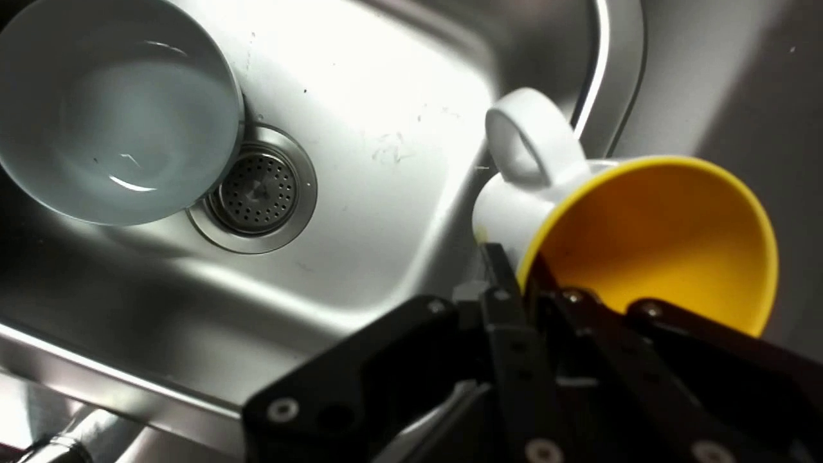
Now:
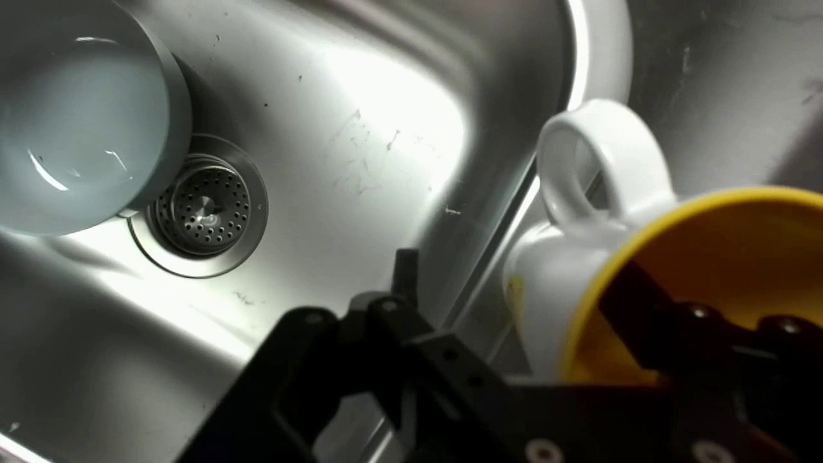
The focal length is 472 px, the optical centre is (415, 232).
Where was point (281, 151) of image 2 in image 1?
[322, 131]
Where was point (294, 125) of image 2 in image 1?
[332, 107]
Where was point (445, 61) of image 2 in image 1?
[463, 39]
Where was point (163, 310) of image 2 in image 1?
[229, 287]
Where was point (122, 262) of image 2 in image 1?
[185, 246]
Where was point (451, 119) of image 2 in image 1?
[473, 89]
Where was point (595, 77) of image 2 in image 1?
[616, 38]
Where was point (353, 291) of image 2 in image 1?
[401, 248]
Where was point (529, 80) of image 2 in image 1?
[544, 49]
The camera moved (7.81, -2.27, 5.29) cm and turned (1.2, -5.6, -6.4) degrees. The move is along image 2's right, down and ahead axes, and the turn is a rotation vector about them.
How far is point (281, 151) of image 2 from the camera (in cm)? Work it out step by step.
Same point in image 1: (322, 131)
Lens distortion: small
Without the rotation = (322, 131) rotated by (-1.2, 5.6, 6.4) degrees = (380, 136)
Parallax in x = 380 − 281 = 99 px
Pixels from centre = 380 − 415 = -35 px
Depth = (focal length × move right − pixels from centre × move ahead) / parallax = (472 × 7.81 − (-35) × 5.29) / 99 = (3686.32 − (-185.15)) / 99 = 3871.47 / 99 = 39.1 cm
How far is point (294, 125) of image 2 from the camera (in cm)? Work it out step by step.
Same point in image 1: (332, 107)
Lens distortion: small
Without the rotation = (332, 107) rotated by (-1.2, 5.6, 6.4) degrees = (393, 113)
Parallax in x = 393 − 294 = 99 px
Pixels from centre = 393 − 415 = -22 px
Depth = (focal length × move right − pixels from centre × move ahead) / parallax = (472 × 7.81 − (-22) × 5.29) / 99 = (3686.32 − (-116.38)) / 99 = 3802.7 / 99 = 38.4 cm
